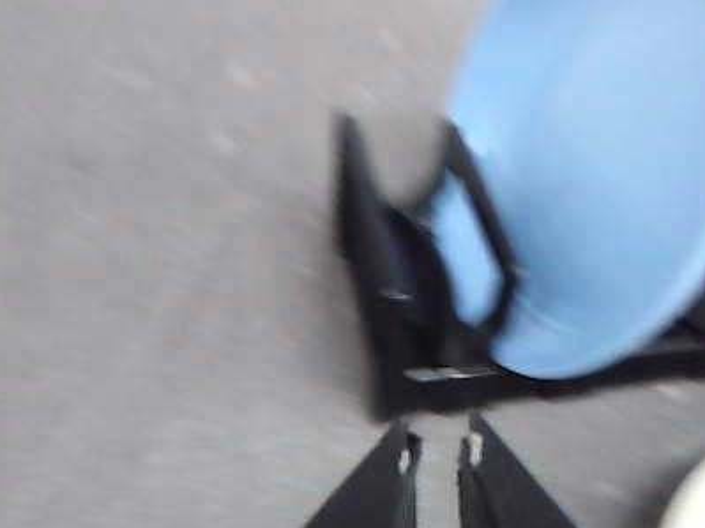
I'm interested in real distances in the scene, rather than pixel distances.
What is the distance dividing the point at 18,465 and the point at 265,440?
0.094 meters

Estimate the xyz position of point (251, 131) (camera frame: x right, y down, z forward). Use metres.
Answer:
(-0.061, -0.082, 0.502)

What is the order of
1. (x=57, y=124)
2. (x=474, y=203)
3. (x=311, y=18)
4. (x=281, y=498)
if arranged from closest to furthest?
(x=281, y=498) → (x=474, y=203) → (x=57, y=124) → (x=311, y=18)

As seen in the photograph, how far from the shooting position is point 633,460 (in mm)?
339

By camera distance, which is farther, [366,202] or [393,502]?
[366,202]

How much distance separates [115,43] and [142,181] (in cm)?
15.5

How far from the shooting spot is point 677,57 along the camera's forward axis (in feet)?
0.983

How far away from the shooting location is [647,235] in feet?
0.982

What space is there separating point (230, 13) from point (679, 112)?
0.401m

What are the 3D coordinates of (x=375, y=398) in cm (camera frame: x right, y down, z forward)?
(1.0, 5.7, 34.2)

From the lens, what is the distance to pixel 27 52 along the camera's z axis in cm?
55.3

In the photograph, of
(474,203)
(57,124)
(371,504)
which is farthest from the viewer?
(57,124)

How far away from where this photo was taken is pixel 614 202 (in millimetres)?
324

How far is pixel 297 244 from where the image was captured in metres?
0.429

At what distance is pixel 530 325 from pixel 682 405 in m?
0.087

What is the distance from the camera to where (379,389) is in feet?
1.103

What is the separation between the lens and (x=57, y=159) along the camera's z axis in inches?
18.54

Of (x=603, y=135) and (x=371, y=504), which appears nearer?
(x=371, y=504)

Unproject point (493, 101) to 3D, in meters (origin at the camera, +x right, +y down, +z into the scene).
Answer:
(0.072, -0.083, 0.404)

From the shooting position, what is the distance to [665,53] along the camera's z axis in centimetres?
30.7

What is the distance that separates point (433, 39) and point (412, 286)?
0.281 meters

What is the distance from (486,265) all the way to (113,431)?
17.8 centimetres

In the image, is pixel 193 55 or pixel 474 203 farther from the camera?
pixel 193 55
